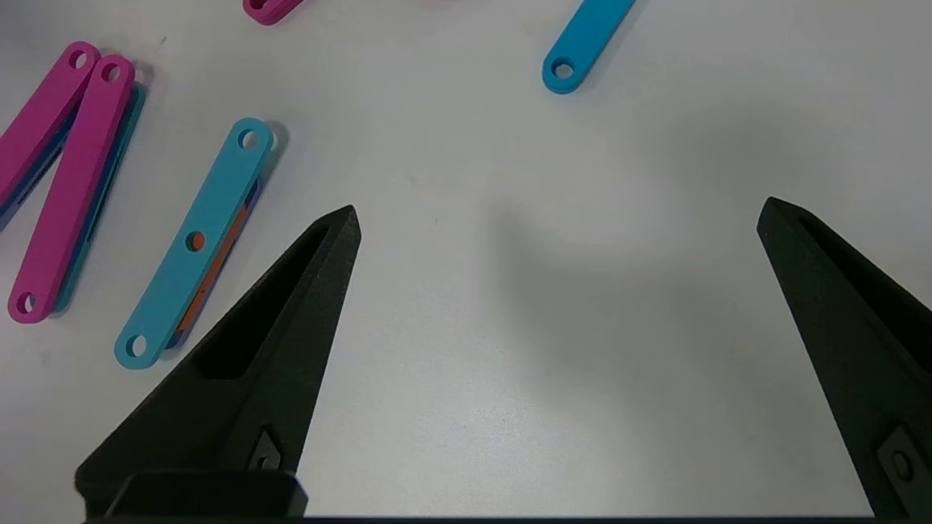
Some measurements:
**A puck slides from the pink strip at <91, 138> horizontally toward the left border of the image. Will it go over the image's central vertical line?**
no

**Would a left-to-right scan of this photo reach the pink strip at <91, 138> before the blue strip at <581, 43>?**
yes

